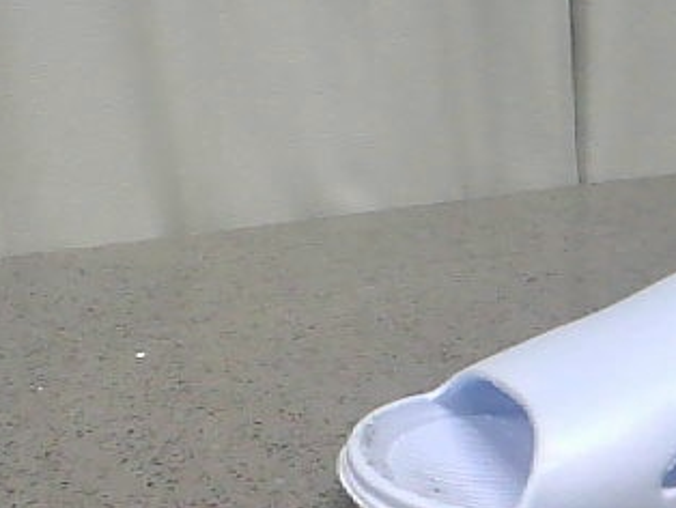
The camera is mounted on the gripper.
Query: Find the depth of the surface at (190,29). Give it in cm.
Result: Roughly 60.8 centimeters.
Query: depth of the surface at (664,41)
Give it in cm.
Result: The surface at (664,41) sits about 66.3 centimeters away.
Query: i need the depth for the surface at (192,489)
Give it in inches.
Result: 13.6 inches.
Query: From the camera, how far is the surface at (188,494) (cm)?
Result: Around 34.2 centimeters.
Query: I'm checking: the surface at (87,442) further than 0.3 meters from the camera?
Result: yes
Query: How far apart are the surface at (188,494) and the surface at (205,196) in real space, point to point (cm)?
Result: They're about 31.6 centimeters apart.
